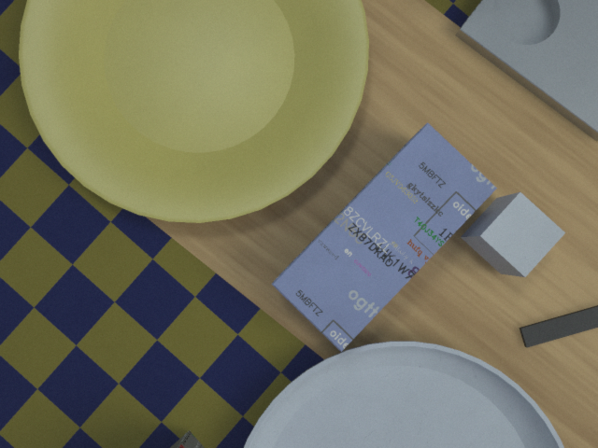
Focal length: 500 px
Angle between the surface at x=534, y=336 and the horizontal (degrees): 0
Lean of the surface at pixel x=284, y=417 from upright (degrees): 65
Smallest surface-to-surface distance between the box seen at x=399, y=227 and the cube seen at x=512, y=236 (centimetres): 1.4
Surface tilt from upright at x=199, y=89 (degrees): 90
